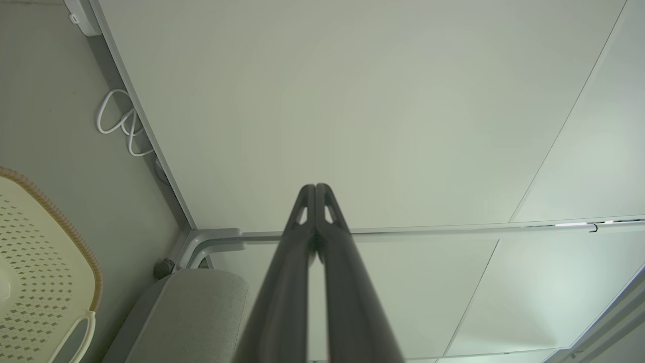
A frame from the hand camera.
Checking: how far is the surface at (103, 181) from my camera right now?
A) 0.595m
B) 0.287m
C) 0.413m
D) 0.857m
A
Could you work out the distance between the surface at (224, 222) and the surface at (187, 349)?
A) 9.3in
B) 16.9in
B
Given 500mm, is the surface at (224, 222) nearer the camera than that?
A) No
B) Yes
A
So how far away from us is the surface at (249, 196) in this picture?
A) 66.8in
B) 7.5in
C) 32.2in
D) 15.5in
C
